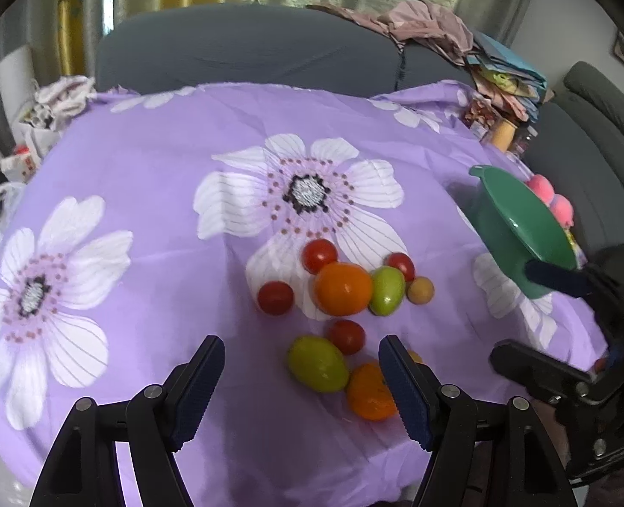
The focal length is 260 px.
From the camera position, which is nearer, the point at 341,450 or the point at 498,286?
the point at 341,450

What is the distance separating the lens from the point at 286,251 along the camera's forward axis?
23.5 cm

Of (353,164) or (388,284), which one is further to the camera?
(353,164)

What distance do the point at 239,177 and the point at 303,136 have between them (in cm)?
13.9

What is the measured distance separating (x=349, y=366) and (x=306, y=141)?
0.278m

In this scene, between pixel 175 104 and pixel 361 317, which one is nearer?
pixel 361 317

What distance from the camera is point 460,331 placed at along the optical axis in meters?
0.213

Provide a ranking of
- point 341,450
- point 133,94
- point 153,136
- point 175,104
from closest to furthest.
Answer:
1. point 341,450
2. point 153,136
3. point 175,104
4. point 133,94

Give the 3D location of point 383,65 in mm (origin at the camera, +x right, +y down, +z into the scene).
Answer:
(184, -482, 532)

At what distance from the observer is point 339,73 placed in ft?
1.723

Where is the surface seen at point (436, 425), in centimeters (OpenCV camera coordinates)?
(3.8, 5.0, 6.0)

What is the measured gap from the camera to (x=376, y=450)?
0.123 m

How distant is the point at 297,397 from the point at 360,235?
16.5 cm

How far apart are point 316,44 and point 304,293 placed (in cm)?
57.5

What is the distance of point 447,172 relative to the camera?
15.42 inches

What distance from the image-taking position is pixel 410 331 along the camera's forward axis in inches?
8.24

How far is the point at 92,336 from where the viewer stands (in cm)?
14.7

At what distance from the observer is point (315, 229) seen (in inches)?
9.94

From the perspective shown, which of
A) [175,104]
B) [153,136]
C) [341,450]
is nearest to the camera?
[341,450]

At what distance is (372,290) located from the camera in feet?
0.654

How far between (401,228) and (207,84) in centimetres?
51.1

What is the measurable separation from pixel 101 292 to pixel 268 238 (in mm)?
158

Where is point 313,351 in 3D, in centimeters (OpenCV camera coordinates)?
(0.1, 6.2, 15.9)
